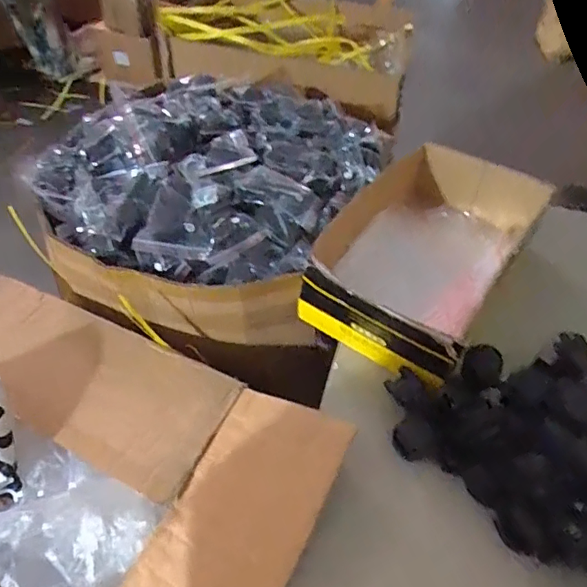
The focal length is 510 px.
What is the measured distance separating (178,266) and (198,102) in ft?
1.175

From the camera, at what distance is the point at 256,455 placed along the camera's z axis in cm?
54.3

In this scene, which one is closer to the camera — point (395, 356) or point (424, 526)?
point (424, 526)

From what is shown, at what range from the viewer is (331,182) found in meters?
0.749

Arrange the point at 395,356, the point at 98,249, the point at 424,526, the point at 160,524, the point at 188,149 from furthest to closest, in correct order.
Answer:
the point at 188,149, the point at 98,249, the point at 395,356, the point at 160,524, the point at 424,526

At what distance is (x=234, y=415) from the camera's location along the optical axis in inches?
23.79

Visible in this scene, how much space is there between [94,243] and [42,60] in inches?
84.67

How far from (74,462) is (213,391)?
0.178 meters

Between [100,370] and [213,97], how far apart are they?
1.649ft

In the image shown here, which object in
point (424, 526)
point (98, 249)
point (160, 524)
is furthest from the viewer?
point (98, 249)

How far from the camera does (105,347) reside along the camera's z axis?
0.690 meters

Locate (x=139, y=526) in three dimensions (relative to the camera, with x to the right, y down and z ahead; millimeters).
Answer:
(-172, 259, 571)

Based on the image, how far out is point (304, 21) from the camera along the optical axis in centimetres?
111.2

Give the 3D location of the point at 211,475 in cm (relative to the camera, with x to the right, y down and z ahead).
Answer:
(-8.9, 19.8, 55.7)

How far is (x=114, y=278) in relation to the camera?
69.6 centimetres

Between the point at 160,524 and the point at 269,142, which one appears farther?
the point at 269,142

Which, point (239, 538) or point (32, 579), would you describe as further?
point (32, 579)

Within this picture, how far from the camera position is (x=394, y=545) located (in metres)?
0.491

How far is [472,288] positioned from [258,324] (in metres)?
0.285

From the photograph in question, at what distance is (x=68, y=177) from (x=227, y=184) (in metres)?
0.273

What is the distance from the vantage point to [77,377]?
0.693 m

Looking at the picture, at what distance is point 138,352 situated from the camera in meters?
0.677

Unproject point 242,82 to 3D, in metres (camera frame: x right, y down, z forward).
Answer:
(-0.092, -0.382, 0.928)
